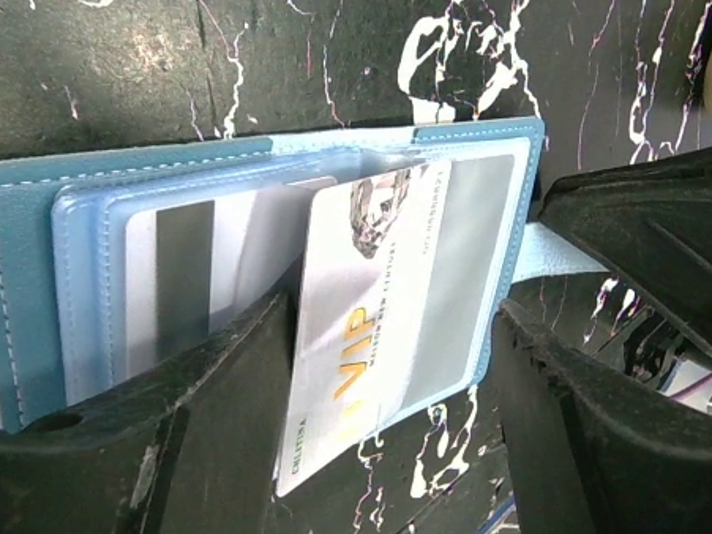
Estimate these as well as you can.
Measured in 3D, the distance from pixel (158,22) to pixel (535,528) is 108 mm.
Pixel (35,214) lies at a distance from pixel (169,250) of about 24 mm.
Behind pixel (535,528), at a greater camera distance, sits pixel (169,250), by 21 mm.
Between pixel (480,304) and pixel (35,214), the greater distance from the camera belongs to pixel (480,304).
